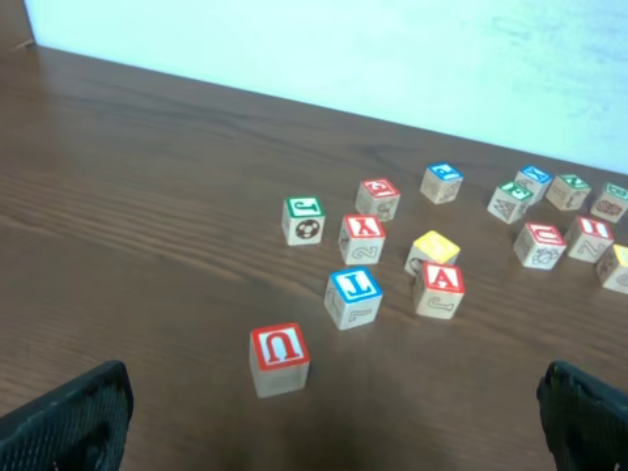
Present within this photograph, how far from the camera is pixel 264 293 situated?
329 millimetres

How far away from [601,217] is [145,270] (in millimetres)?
482

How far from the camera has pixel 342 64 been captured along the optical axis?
1.851 ft

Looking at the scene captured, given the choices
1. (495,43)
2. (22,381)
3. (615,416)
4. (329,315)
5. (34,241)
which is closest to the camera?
(615,416)

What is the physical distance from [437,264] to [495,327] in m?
0.07

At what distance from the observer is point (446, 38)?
51.8 cm

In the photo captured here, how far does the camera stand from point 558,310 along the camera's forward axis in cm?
35.1

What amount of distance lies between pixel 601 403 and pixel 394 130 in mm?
535

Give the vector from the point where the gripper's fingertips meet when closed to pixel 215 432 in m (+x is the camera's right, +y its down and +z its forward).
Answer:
(-0.060, 0.079, 0.149)

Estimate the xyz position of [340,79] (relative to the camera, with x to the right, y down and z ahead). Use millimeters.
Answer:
(37, -212, 576)

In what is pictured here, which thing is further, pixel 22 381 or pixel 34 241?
pixel 34 241

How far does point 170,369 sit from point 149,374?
0.041ft

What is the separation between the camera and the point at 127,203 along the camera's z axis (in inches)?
15.40

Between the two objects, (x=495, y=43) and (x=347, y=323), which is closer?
(x=347, y=323)

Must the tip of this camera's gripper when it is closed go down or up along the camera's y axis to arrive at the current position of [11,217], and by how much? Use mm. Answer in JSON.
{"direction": "up", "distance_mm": 48}

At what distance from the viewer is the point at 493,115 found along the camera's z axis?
22.11 inches

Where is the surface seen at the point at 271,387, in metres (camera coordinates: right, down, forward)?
(-0.026, 0.093, 0.259)

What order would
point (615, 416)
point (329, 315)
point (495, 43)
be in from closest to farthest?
point (615, 416) → point (329, 315) → point (495, 43)

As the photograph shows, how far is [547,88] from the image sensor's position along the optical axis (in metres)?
0.53

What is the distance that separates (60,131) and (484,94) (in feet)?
1.67

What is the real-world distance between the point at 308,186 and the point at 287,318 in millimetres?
175

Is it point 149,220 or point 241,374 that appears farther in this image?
point 149,220

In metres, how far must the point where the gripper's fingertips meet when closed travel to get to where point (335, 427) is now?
0.18

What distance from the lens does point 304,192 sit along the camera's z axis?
43.8cm

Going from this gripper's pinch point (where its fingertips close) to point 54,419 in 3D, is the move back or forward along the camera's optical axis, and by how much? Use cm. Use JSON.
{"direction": "back", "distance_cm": 2.3}

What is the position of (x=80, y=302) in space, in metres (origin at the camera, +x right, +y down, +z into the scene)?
(-0.163, 0.047, 0.302)

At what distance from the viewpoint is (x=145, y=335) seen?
0.29 m
